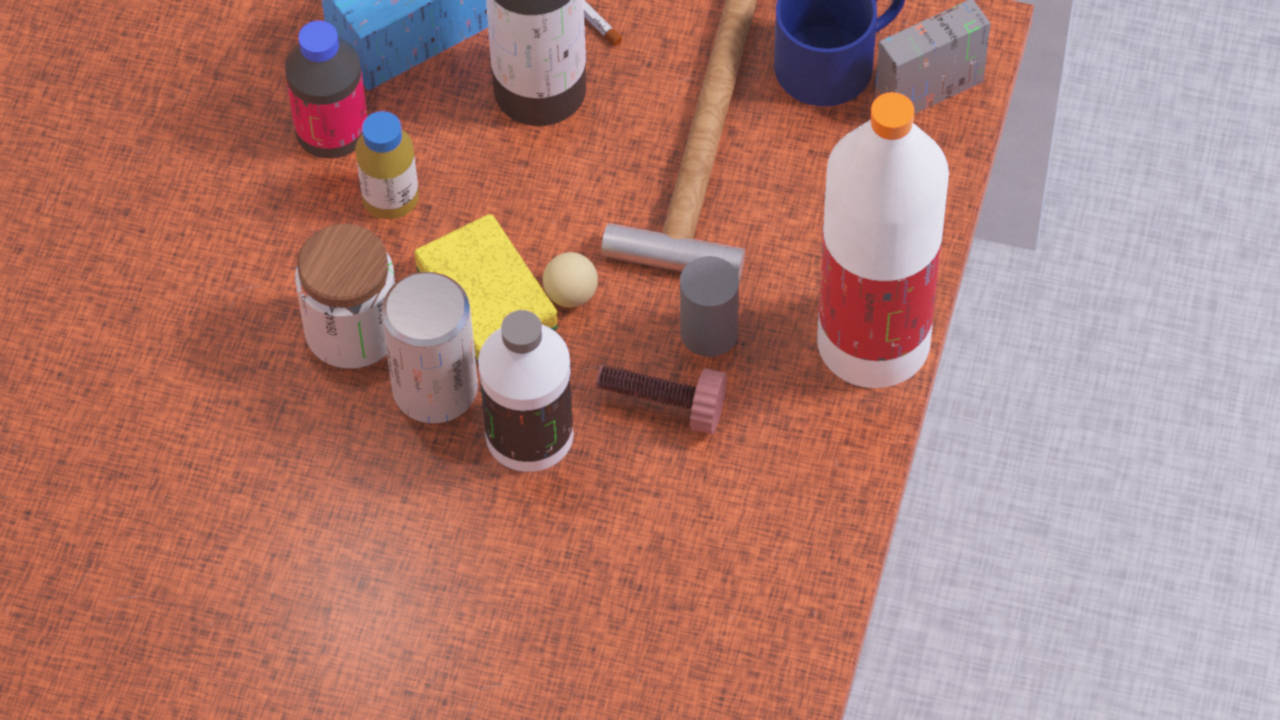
Give me the range from the camera to the can at pixel [430, 347]. In metres, please. 2.69 metres.
i need the depth for the hammer at pixel [694, 163]
In metres, please. 2.88 metres.
Along the viewing direction, how far away is the spot at [674, 192]? In metres, please. 2.88 metres.
depth from camera for the bottle at pixel [526, 393]
In metres, please. 2.67 metres.
Range to the jar at pixel [344, 294]? In metres, please. 2.73 metres.
Quick one: depth of the spot at [222, 84]? In metres, please. 2.96 metres.
